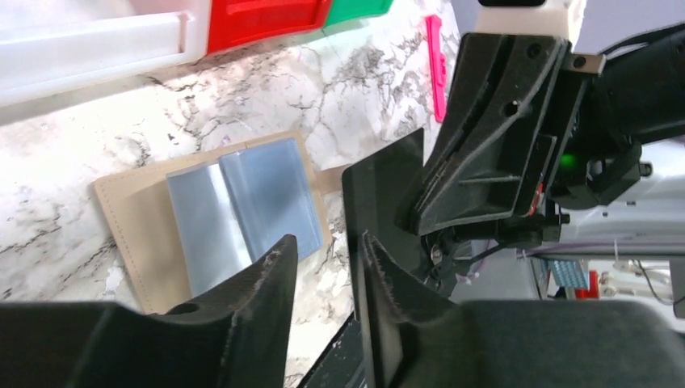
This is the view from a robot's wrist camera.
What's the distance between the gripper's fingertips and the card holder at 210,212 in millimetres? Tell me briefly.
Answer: Estimated at 110 millimeters.
